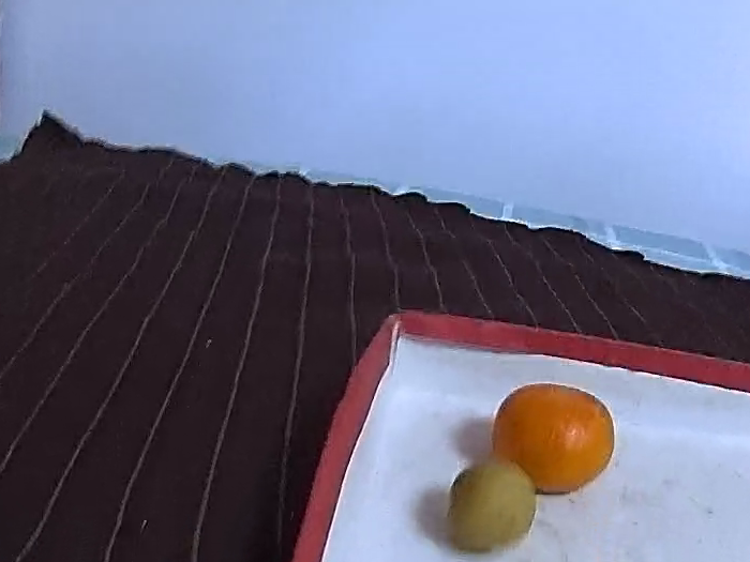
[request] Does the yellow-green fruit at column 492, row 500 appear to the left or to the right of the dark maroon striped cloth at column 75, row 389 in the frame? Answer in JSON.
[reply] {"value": "right"}
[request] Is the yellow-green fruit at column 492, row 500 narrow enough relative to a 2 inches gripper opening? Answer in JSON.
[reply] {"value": true}
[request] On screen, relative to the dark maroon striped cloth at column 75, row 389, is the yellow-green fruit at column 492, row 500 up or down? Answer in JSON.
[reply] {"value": "down"}
